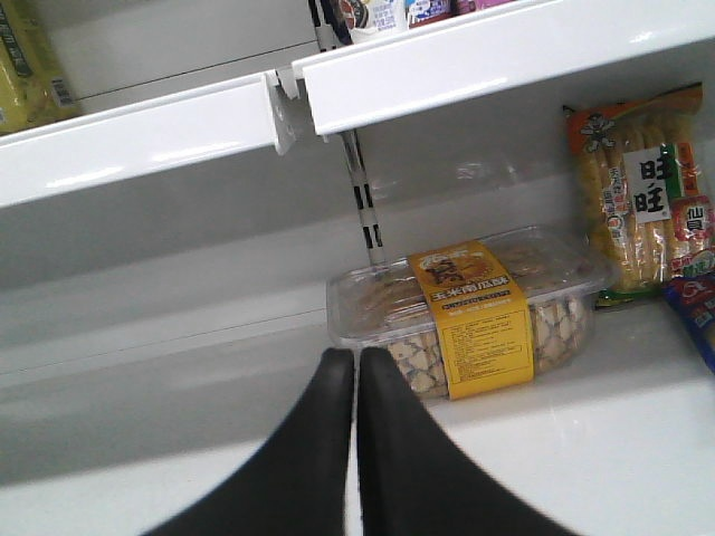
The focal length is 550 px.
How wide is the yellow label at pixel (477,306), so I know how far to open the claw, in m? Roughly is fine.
The yellow label at pixel (477,306): about 0.08 m.
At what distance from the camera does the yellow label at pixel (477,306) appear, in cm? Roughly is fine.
Maybe 47 cm.
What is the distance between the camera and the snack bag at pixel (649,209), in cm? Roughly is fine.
That's 58 cm.
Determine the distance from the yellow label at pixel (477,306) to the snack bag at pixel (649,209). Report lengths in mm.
approx 251 mm
